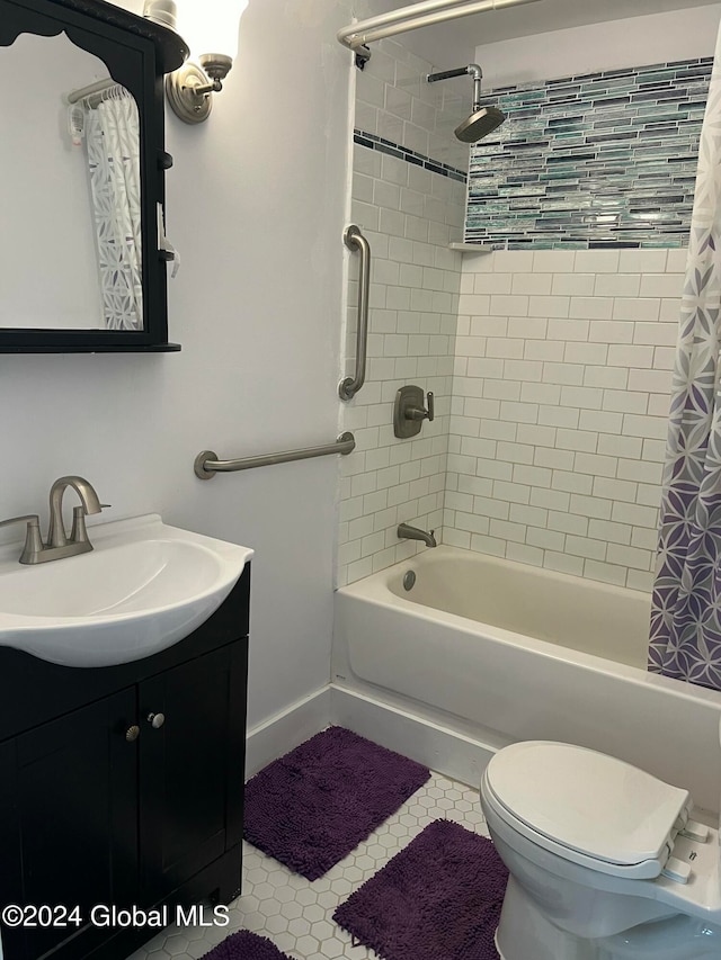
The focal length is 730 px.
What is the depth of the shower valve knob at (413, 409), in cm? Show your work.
Opposite edges: (409, 385), (409, 439)
Actual span ~ 20.1 cm
Span in pixels = 439 - 385 = 54 px
Distance from the camera = focal length * actual span / span in pixels = 730 * 20.1 / 54 = 271.7 cm
